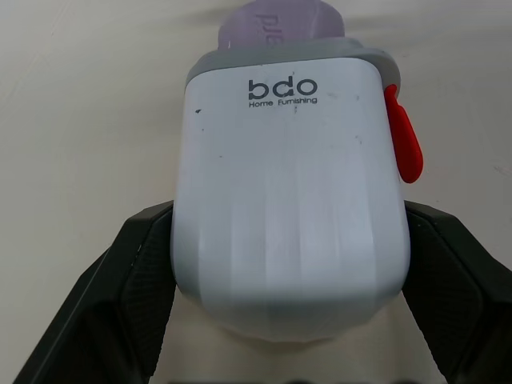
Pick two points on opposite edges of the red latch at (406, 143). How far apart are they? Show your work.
Real span ≈ 3.3 cm
Opposite edges: (394, 84), (414, 181)
Span in the image = √((414 − 394)² + (181 − 84)²) = 99 px
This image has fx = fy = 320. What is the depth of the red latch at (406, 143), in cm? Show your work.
Depth = focal length × real span / span in the image = 320 × 3.3 / 99 = 10.7 cm
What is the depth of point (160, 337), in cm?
7.7
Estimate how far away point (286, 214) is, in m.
0.074
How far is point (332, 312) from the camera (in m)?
0.069
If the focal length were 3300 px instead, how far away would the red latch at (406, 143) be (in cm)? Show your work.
Depth = focal length × real span / span in the image = 3300 × 3.3 / 99 = 110.0 cm
